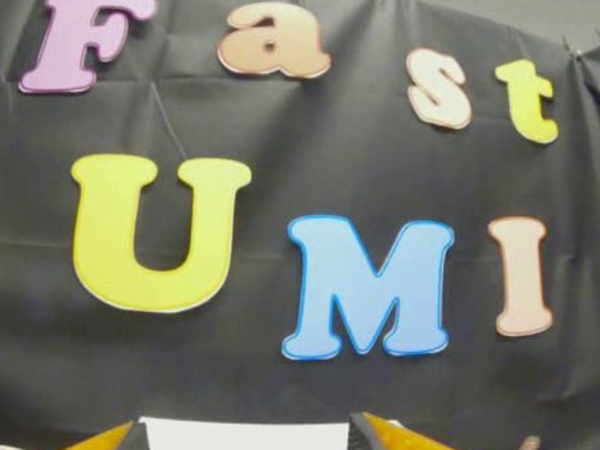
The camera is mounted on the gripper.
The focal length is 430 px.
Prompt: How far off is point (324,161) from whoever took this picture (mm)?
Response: 858 millimetres

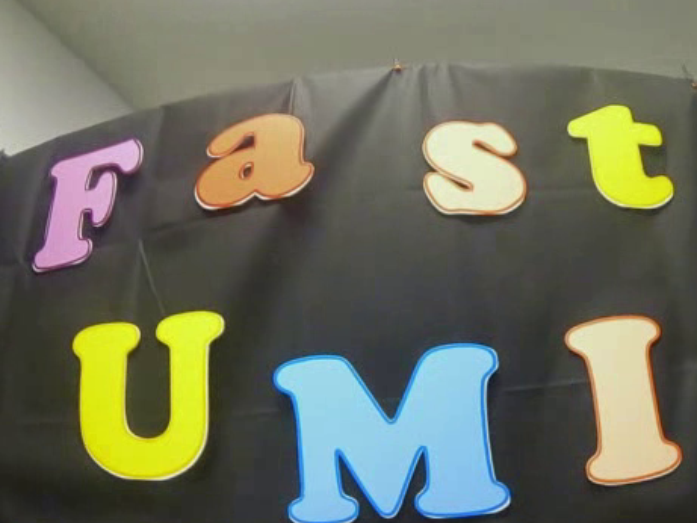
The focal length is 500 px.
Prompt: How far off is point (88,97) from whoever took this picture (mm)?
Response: 2032 millimetres

